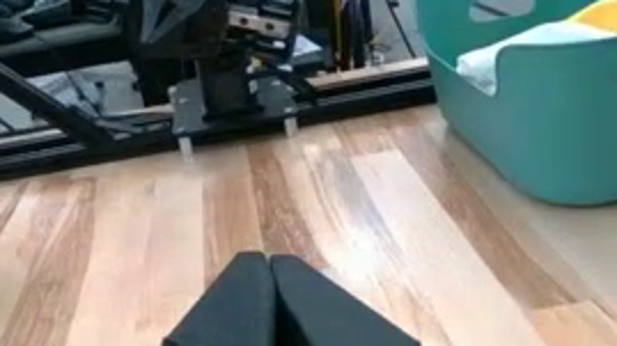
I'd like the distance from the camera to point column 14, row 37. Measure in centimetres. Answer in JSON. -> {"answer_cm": 115.3}
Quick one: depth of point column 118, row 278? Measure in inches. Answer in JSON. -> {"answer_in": 20.4}
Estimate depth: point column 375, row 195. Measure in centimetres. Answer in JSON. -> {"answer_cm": 59.7}
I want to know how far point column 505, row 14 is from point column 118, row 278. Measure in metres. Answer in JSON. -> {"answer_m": 0.442}
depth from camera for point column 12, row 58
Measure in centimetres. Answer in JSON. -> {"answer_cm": 114.4}
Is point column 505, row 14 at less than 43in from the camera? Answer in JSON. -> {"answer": true}
